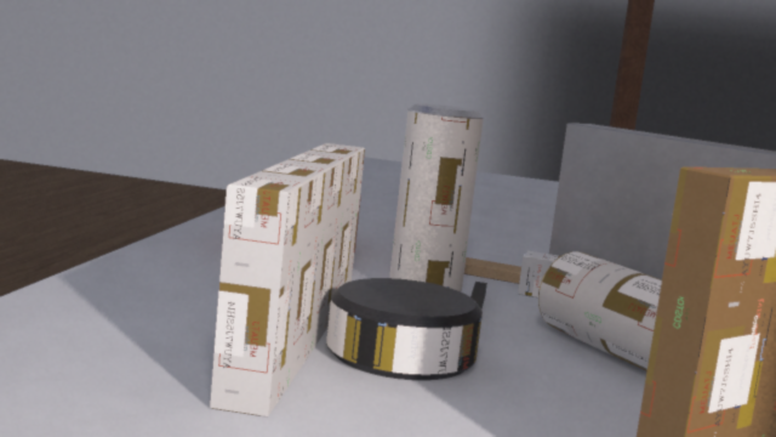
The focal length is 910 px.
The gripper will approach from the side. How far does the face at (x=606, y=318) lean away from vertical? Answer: about 3 degrees
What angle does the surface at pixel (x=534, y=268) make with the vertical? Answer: about 0 degrees
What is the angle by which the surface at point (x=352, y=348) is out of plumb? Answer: about 0 degrees
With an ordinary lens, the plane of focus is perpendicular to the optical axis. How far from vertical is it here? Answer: about 10 degrees
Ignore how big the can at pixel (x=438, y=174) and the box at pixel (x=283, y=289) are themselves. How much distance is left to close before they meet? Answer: about 4 cm
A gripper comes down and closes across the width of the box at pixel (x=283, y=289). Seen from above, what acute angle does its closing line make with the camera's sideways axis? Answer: about 6 degrees
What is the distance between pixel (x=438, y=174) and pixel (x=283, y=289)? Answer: about 24 cm
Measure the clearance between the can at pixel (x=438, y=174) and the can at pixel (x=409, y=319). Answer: about 8 cm
